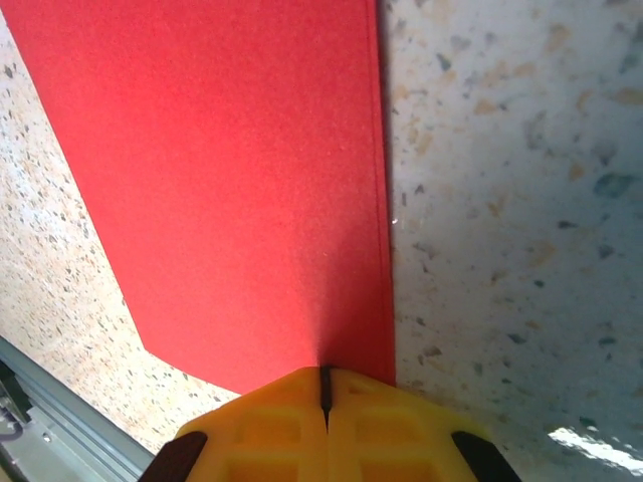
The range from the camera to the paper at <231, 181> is 0.081 m.
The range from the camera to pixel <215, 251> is 0.095 m.
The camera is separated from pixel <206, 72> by 0.072 m.
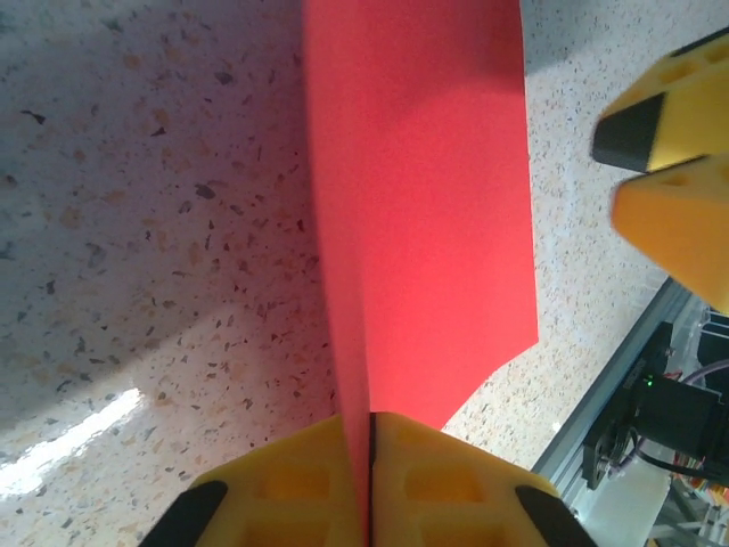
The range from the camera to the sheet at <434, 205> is 0.164 m.
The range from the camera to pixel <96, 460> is 0.101 m.
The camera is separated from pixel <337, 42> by 0.120 m.
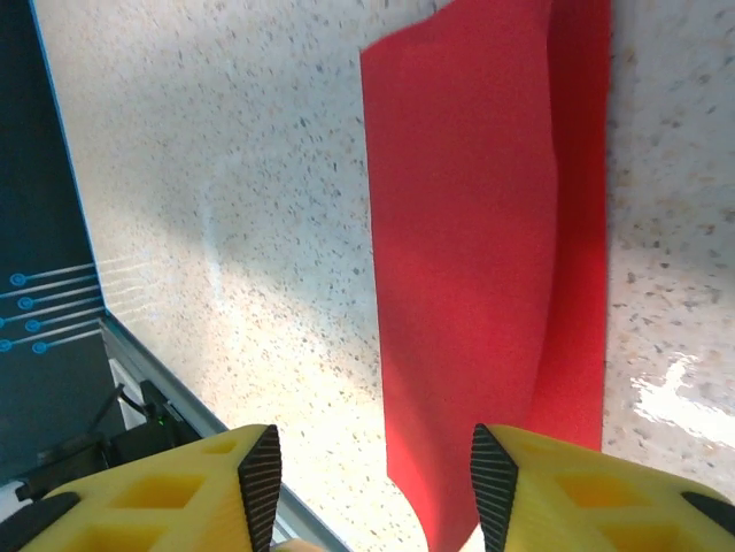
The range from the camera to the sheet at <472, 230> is 0.156 m.
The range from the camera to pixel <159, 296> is 0.451 m.
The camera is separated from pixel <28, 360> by 0.669 m.
